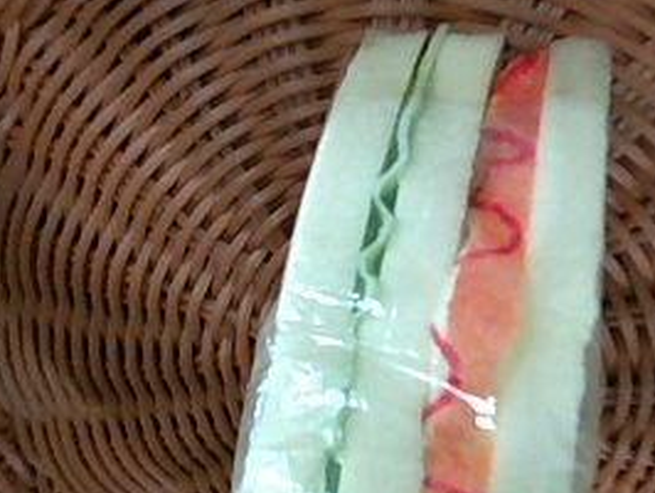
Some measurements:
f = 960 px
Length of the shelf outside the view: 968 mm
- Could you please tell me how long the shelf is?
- The shelf is 968 mm long.
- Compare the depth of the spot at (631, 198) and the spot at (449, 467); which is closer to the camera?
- The nearer one is the spot at (449, 467).
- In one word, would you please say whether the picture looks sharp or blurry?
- Blurry
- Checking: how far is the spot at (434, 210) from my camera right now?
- I'd say 0.151 metres.
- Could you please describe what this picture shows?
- A sandwich with green and orange-red fillings, wrapped in clear plastic, rests on a brown woven wicker surface.
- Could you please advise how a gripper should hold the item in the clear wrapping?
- Grip it gently by its sides so that it isn't squashed and the wrapping doesn't tear.
